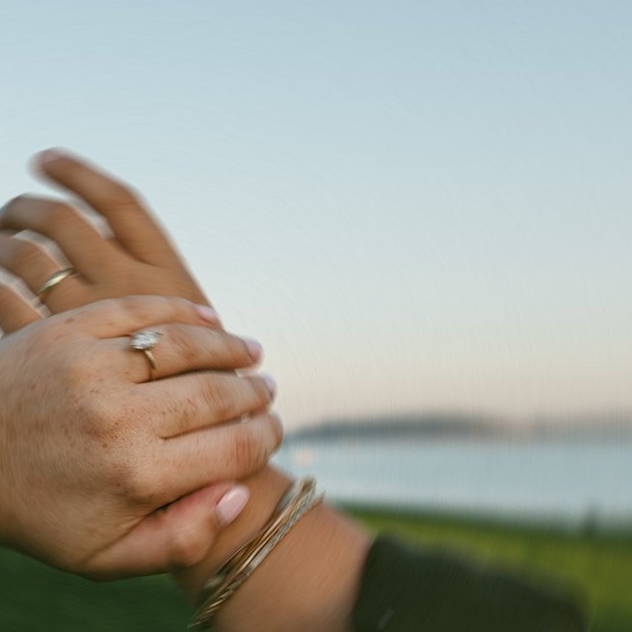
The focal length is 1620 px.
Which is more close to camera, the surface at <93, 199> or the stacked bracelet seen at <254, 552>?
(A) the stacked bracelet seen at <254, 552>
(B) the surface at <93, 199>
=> A
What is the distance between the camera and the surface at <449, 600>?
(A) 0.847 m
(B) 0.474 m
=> B
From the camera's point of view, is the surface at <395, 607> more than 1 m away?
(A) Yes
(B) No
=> B
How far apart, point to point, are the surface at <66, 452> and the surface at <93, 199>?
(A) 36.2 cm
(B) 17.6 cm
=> B
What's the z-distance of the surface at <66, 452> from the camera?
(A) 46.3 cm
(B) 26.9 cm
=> A
